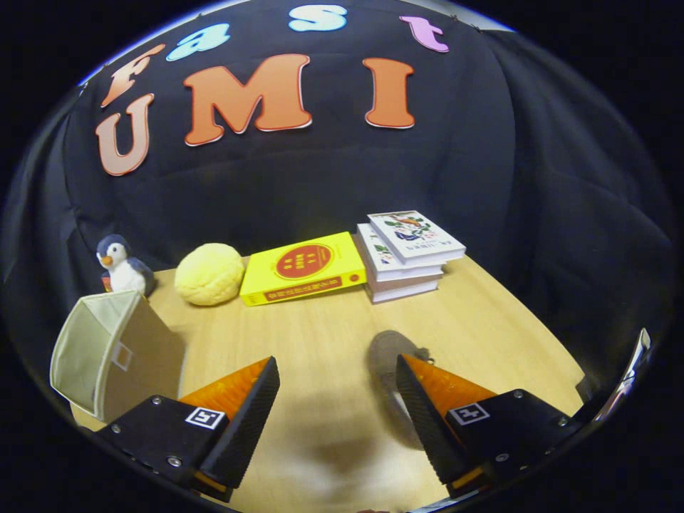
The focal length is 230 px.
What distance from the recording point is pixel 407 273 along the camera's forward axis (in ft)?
1.542

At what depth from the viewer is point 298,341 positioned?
14.87 inches

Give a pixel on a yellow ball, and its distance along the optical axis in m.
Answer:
(209, 274), 0.424 m

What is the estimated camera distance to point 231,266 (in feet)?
1.513

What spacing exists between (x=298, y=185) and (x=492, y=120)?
76.0cm

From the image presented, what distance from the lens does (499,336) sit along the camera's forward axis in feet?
1.127

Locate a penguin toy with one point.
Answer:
(121, 265)

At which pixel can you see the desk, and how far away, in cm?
[316, 328], 40.8 cm

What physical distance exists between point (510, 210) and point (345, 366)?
93.7 centimetres

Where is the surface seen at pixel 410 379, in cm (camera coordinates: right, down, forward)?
(3.8, 7.5, 10.6)

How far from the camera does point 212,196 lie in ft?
1.974

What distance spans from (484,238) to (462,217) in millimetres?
174

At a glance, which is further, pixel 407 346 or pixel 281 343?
pixel 281 343

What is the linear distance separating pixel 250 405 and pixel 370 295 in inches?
15.62

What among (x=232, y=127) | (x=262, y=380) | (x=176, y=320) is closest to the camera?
(x=262, y=380)

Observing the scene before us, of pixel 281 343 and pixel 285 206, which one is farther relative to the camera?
pixel 285 206

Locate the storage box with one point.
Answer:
(112, 352)

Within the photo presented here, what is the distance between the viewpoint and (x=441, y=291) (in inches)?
19.08

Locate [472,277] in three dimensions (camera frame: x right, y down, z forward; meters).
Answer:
(0.327, 0.057, 0.519)

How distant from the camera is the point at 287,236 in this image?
0.720 m

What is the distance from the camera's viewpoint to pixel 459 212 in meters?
0.774
